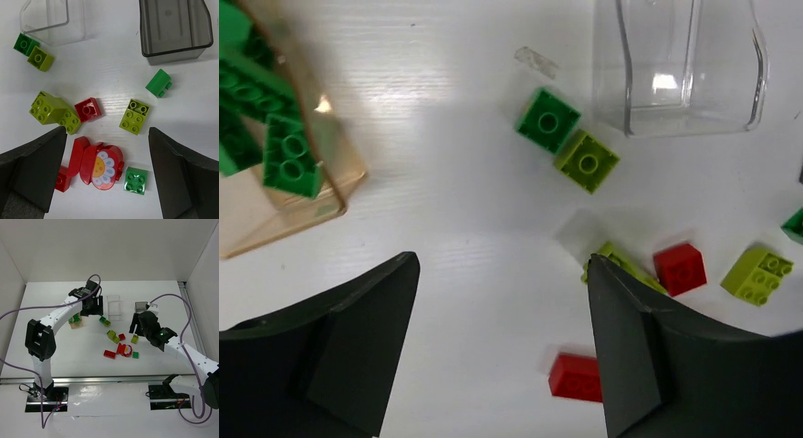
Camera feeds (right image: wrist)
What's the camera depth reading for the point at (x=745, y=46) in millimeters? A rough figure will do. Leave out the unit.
247

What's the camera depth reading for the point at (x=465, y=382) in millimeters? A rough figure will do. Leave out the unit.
331

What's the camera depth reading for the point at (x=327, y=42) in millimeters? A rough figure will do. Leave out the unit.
219

